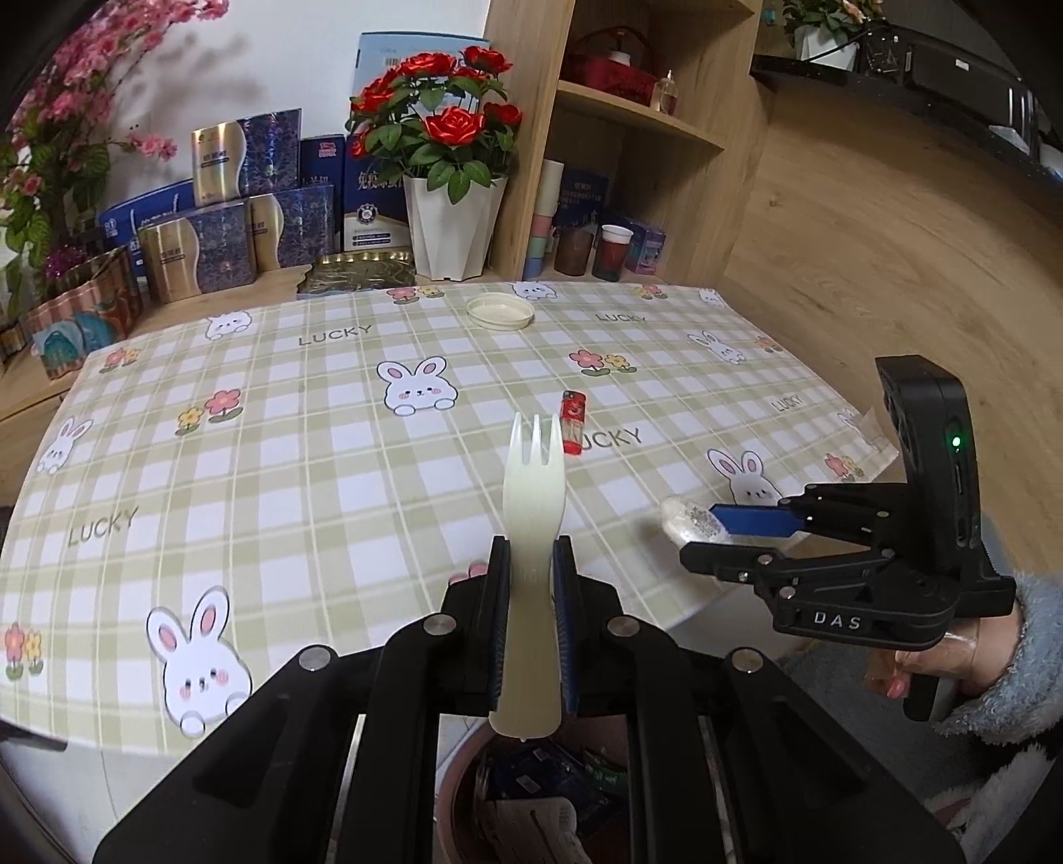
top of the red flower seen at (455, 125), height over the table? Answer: approximately 26.8cm
